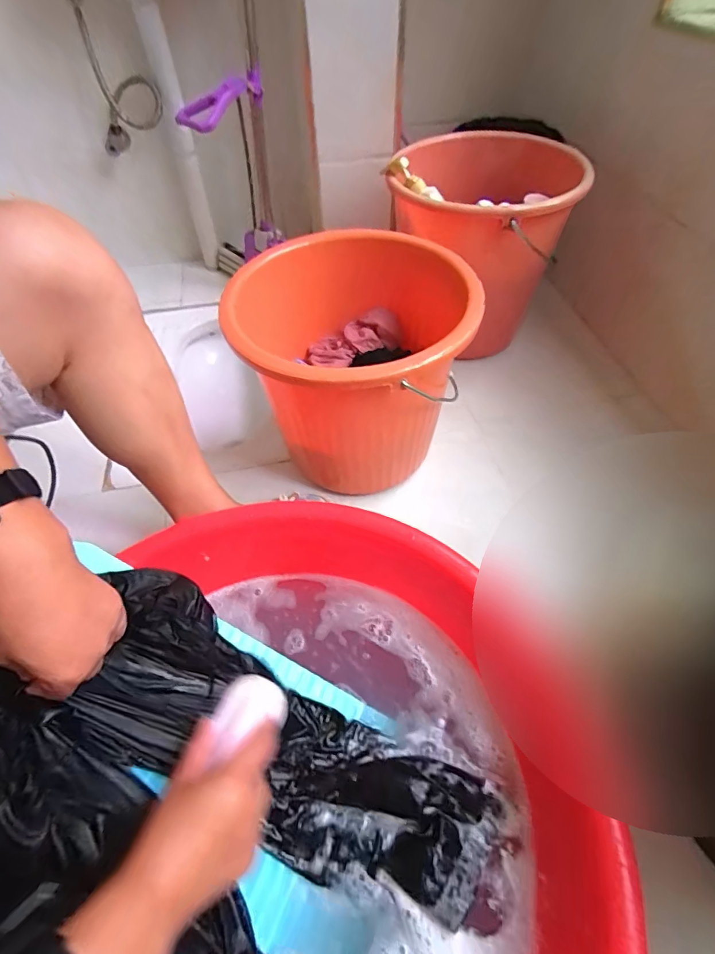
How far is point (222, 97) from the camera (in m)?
0.74
